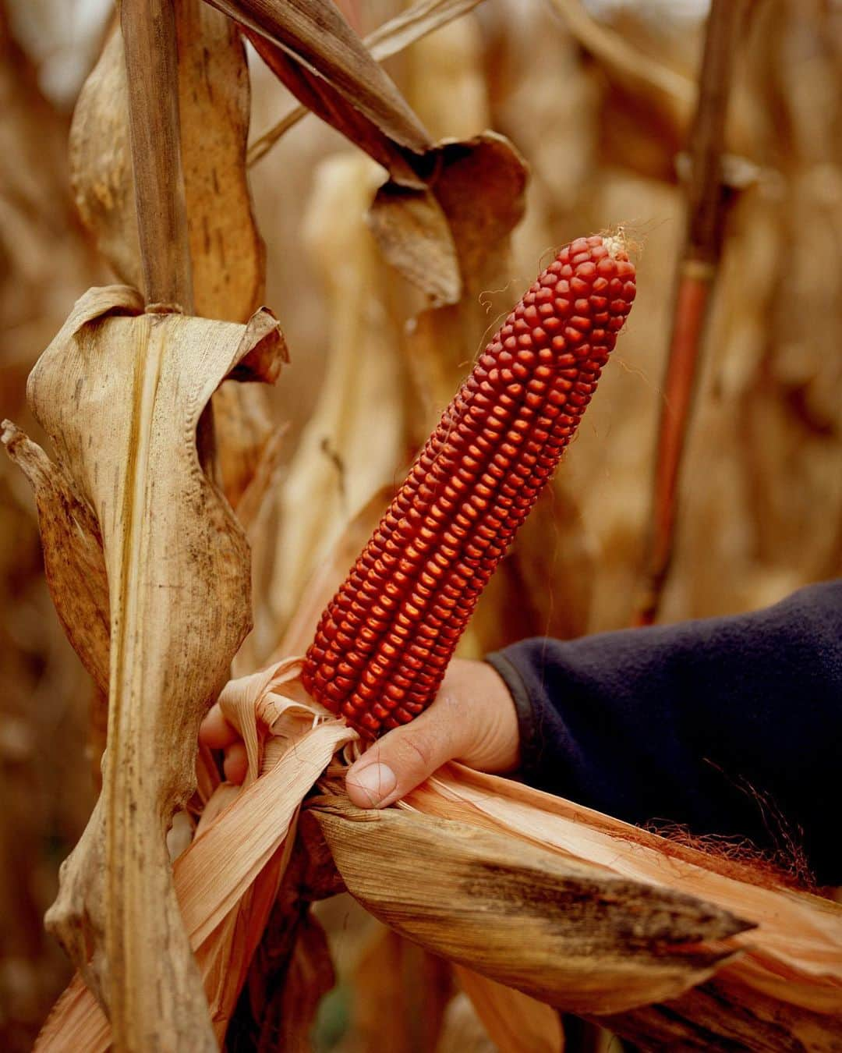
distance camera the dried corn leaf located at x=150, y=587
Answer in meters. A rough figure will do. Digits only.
0.36
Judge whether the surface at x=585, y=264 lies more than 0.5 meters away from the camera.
No.
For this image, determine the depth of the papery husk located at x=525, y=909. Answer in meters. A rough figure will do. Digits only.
0.35
